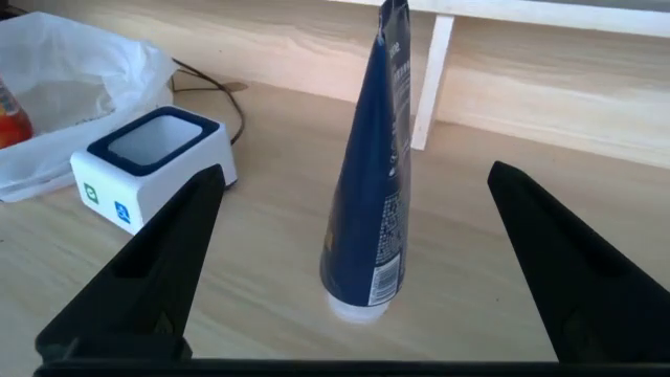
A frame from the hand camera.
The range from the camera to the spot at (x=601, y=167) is 0.418 meters.
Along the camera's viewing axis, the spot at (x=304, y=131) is 0.470 meters out.
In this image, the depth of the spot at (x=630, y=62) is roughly 0.374 meters.
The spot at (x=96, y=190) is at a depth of 0.298 meters.
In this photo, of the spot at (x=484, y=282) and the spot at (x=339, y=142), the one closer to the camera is the spot at (x=484, y=282).
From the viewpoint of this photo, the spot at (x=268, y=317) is 0.245 meters away.
